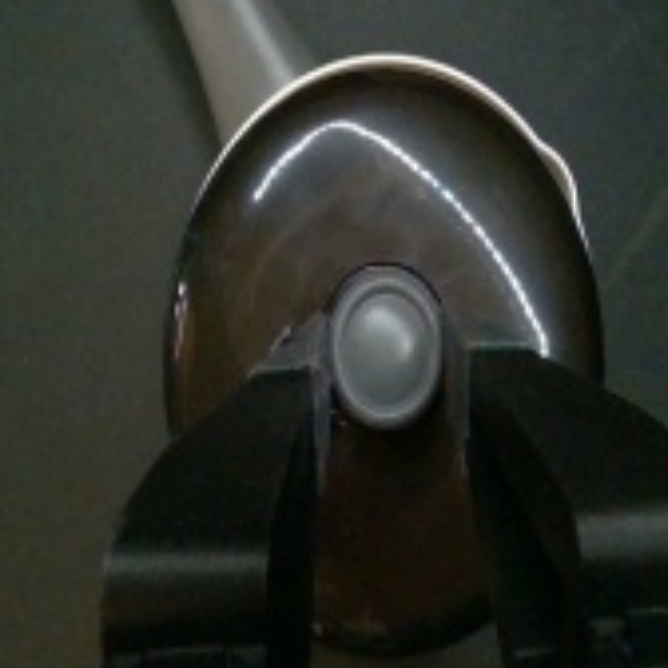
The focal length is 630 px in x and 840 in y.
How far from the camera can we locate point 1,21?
0.201 meters

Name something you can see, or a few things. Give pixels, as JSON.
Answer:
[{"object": "round grey knob", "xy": [387, 347]}]

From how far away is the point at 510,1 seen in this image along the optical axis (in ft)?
0.619

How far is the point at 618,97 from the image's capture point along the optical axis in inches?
7.30

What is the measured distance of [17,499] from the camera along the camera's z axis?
194mm

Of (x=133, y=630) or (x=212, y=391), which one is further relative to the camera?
(x=212, y=391)

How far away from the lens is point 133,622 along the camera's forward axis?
7.4 cm

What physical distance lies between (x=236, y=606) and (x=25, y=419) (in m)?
0.147

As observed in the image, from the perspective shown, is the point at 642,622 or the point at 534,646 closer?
the point at 642,622

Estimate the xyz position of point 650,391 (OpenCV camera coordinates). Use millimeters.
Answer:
(93, 13, 182)

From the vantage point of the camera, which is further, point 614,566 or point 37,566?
point 37,566

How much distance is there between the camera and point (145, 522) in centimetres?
7.8

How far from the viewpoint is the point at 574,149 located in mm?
186

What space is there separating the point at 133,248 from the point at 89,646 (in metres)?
0.089

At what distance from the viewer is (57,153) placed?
0.197m

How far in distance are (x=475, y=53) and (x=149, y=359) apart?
0.123 meters

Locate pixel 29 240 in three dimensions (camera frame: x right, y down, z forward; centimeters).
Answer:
(-9.5, -2.2, 19.7)

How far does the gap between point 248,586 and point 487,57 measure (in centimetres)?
15.5
